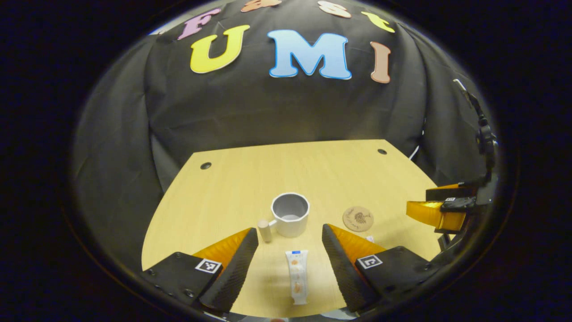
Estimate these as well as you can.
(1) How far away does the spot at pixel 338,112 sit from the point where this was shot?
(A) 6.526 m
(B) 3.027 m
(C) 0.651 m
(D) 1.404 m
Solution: (C) 0.651 m
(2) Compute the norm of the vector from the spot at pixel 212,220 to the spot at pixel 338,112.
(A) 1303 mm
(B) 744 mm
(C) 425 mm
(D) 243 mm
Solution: (B) 744 mm
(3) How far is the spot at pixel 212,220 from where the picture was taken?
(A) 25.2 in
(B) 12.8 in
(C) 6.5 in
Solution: (B) 12.8 in
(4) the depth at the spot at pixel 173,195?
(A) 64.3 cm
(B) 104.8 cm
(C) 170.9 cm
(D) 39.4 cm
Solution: (D) 39.4 cm
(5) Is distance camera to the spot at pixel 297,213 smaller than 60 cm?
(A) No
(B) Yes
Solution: (B) Yes
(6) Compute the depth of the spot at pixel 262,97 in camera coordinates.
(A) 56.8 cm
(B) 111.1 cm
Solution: (A) 56.8 cm
